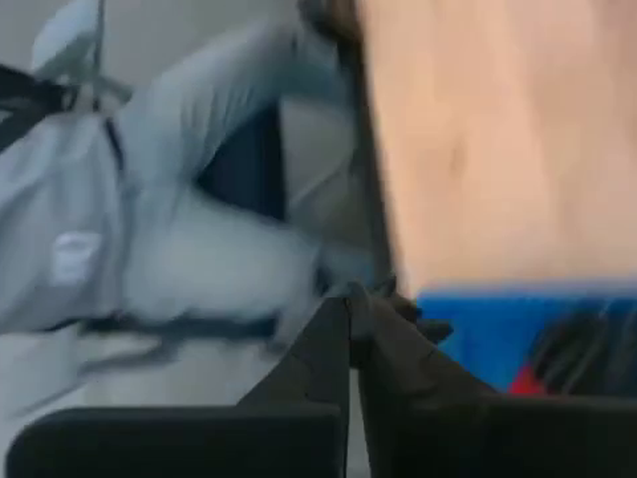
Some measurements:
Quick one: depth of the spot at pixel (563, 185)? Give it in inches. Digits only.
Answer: 10.1
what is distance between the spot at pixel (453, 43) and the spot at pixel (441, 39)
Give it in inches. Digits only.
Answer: 0.4
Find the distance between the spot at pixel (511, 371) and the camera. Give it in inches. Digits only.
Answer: 10.0
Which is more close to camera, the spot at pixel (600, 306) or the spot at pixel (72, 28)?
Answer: spot at pixel (600, 306)
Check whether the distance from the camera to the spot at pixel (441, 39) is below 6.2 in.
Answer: No.
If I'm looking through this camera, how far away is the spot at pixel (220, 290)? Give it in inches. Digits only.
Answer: 26.4
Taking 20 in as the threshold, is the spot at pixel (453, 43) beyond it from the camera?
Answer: No.
